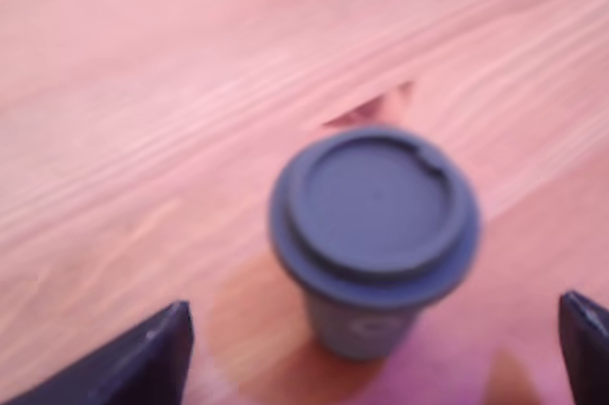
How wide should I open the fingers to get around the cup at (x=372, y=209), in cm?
about 3.4cm
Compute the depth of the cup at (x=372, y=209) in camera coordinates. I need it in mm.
about 116mm
